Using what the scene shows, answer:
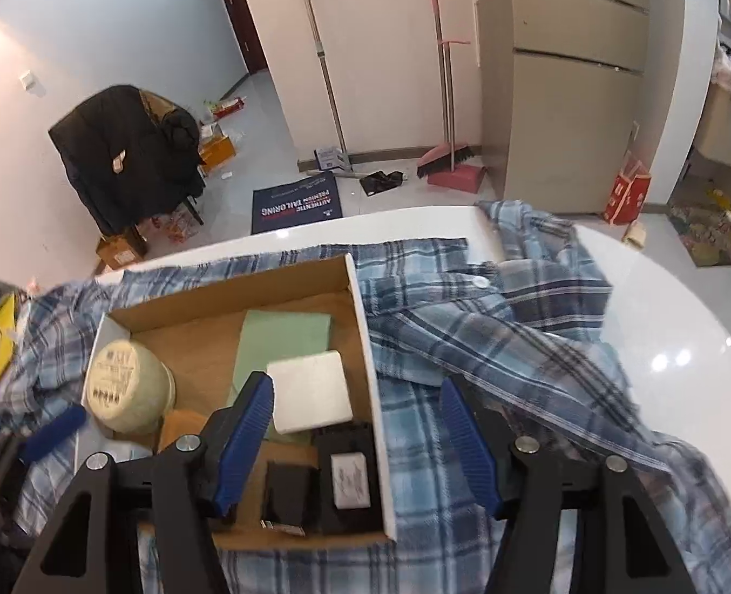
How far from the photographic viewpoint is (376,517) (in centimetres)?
15.5

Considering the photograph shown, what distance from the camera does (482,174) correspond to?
143.2 centimetres

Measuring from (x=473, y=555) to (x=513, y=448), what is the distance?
0.453 ft

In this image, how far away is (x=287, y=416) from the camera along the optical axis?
191 millimetres

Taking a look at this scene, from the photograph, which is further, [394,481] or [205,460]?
[394,481]

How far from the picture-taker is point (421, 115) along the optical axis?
138.8 centimetres

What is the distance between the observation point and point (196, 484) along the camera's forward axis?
0.063 metres

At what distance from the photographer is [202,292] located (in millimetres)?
242

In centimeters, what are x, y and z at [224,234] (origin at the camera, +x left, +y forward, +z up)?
(69.3, 151.0, 30.9)

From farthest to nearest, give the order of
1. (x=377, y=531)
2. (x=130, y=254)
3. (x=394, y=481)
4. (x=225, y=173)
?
(x=225, y=173) > (x=130, y=254) > (x=394, y=481) > (x=377, y=531)

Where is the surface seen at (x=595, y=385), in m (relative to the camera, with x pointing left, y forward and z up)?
(-0.137, 0.158, -0.053)

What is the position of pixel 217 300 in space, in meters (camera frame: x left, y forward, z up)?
(0.120, 0.250, -0.003)

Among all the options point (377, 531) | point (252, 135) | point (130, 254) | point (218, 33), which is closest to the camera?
point (377, 531)

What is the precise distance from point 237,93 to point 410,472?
3.900m

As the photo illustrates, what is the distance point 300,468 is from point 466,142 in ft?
5.400

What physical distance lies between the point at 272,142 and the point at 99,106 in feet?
4.178

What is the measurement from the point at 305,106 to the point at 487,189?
3.079 feet

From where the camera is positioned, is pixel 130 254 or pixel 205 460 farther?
pixel 130 254

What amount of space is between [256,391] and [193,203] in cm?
186.5

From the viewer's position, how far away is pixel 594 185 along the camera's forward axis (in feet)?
3.561

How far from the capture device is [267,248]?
1.043 feet

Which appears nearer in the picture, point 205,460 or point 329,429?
point 205,460

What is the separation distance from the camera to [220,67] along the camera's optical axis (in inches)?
106.91
